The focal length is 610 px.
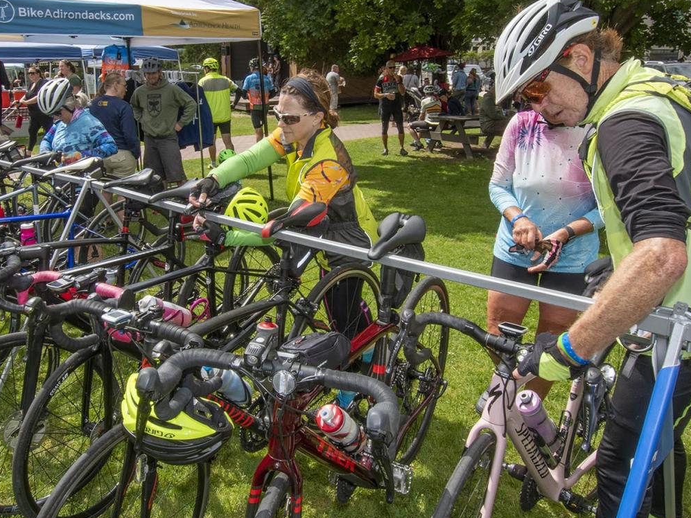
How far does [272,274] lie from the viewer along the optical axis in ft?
11.2

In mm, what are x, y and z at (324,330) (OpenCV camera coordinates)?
(-118, 393, 3323)

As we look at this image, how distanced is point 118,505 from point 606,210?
6.82 ft

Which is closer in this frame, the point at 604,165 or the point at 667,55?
the point at 604,165

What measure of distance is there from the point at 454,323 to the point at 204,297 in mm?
2239

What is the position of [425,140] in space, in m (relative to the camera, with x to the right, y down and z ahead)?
(2.12, -3.14, 16.23)

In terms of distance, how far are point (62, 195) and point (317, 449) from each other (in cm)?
421

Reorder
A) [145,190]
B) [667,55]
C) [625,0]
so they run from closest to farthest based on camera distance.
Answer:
[145,190], [625,0], [667,55]

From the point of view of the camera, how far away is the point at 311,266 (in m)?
5.04

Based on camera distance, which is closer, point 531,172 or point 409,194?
point 531,172

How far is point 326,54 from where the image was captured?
28559 millimetres

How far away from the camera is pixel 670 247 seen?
1572 millimetres

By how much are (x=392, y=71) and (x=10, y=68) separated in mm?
20276

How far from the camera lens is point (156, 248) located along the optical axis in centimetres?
358

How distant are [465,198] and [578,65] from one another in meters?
8.36

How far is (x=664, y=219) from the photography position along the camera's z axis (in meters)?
1.59

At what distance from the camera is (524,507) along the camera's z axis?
3.05 m

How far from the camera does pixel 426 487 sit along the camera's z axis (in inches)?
134

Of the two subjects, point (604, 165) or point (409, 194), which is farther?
point (409, 194)

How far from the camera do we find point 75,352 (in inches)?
102

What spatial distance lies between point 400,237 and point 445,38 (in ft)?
86.6

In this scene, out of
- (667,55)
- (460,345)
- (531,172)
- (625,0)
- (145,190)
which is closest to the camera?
(531,172)

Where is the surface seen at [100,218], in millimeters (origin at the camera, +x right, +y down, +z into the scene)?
(-2060, -339, 5107)
